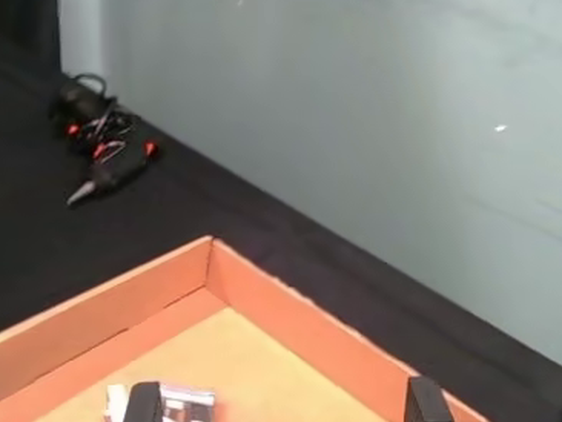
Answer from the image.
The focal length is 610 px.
Guess how far the surface at (353, 112) is from the lens.
76.9 centimetres
Where along the depth axis is the surface at (17, 161), counting from the camera?
49.1 centimetres
From where the camera is, is the surface at (119, 2) the more distant one compared to the surface at (553, 253)? True or false?
True
Please compute the straight-line distance between the surface at (301, 344) and the surface at (470, 77).
41.7 centimetres
quick check: the surface at (301, 344) or the surface at (470, 77) closer to cam?
The surface at (301, 344)
Quick check: how far is the surface at (498, 229) from the surface at (353, 112)?
22.2 centimetres
Estimate the distance from the camera to the surface at (498, 229).
69.4 centimetres
